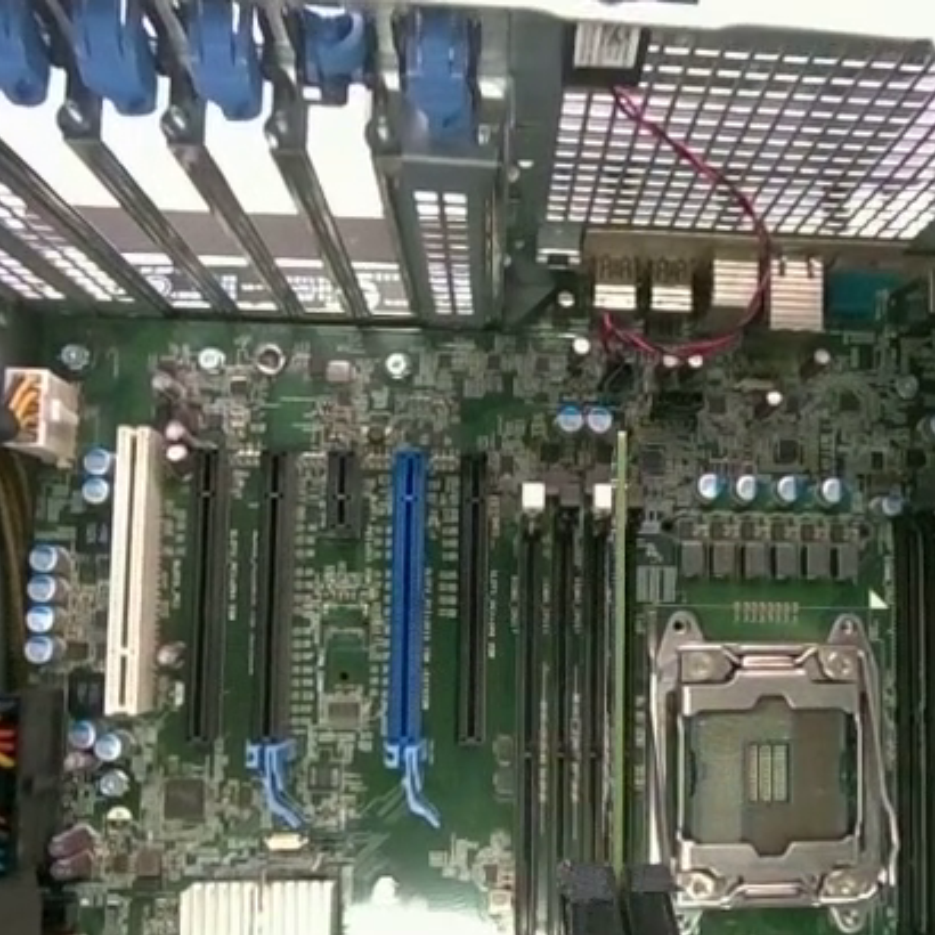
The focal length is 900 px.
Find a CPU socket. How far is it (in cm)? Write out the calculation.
Location: (765, 762)
Opposite edges: (770, 906), (777, 644)
Span in the image = √((777 − 770)² + (906 − 644)²) = 262 px
True span ≈ 8.3 cm
Depth = focal length × true span / span in the image = 900 × 8.3 / 262 = 28.5 cm
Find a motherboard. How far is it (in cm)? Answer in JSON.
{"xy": [416, 621], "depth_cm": 28.2}
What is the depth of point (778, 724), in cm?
29.0
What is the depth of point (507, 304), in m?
0.295
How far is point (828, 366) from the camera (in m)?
0.304
